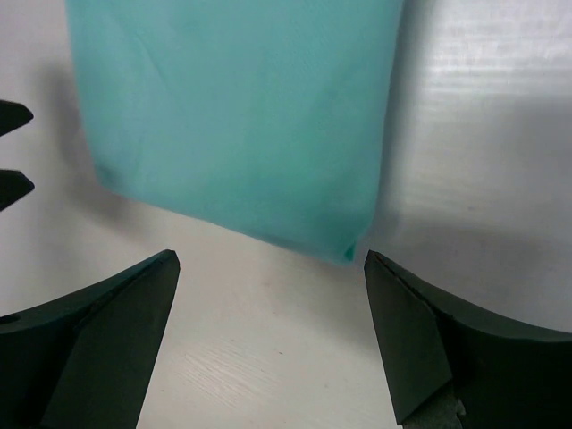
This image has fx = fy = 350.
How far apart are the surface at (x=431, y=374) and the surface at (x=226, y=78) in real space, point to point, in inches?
Approximately 6.9 inches.
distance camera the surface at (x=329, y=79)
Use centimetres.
Approximately 16.3 centimetres.
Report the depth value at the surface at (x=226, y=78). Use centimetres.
Approximately 19.5 centimetres.
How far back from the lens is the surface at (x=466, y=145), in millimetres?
Approximately 145 millimetres.
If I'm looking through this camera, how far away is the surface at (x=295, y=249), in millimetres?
Approximately 204 millimetres.
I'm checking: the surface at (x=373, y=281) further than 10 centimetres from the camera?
Yes.
